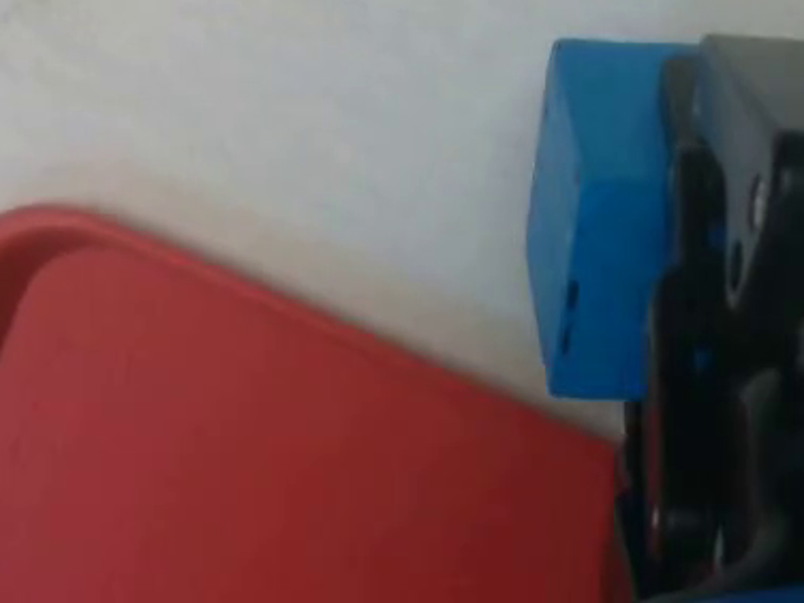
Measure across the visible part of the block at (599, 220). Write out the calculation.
Physical size ≈ 7.5 cm
Edge pixels: (584, 399), (615, 43)
Apparent size = sqrt((615 - 584)^2 + (399 - 43)^2) = 357 px
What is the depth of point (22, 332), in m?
0.322
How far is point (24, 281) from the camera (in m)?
0.315
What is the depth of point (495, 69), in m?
0.299
